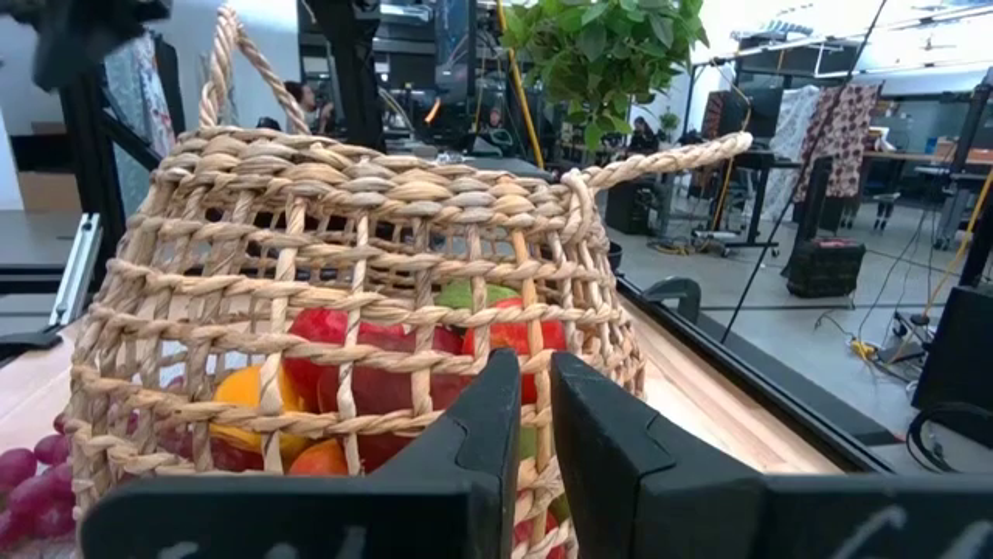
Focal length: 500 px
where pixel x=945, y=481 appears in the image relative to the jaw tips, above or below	below
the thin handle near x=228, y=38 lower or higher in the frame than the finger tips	higher
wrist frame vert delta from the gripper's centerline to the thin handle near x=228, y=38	up 88 millimeters
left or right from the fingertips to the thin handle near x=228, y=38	left
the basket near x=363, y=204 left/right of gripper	left
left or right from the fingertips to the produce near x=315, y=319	left
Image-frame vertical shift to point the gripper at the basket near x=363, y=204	up
